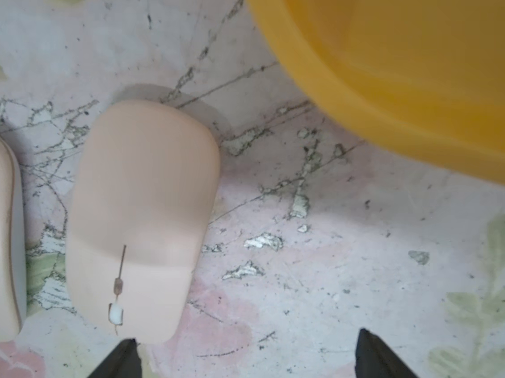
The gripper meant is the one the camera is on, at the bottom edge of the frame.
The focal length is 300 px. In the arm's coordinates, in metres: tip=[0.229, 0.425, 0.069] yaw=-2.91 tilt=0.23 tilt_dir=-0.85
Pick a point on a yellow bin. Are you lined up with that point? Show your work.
Yellow bin: pixel (484, 42)
Going straight down, the gripper lands at: (259, 267)
Offset right in the picture ≈ 0.078 m
Offset up in the picture ≈ 0.092 m
Picture right, in the arm's axes = (cos(yaw), sin(yaw)) = (cos(-2.91), sin(-2.91)) = (-0.973, -0.230)
Picture up, in the arm's axes = (-sin(yaw), cos(yaw)) = (0.230, -0.973)
Move = offset right · picture right + offset up · picture up = 0.078 · (-0.973, -0.230) + 0.092 · (0.230, -0.973) = (-0.055, -0.107) m
New position = tip + move = (0.229, 0.425) + (-0.055, -0.107) = (0.174, 0.318) m
Length of the move = √((-0.055)² + (-0.107)²) = 0.120 m
Lined up (within 0.02 m)? 0.120 ≥ 0.02, so no
